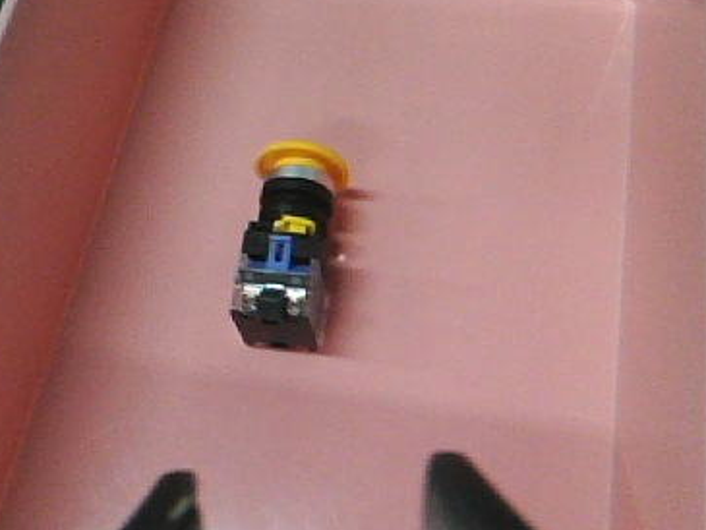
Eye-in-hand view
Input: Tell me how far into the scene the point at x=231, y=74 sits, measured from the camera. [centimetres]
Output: 43.1 cm
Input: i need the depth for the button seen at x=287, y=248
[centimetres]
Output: 34.7 cm
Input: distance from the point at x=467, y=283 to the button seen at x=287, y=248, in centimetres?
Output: 7.6 cm
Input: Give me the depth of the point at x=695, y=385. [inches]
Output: 10.6 in
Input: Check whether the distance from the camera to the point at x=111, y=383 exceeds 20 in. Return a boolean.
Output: false
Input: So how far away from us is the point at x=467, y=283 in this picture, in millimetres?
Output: 376 mm
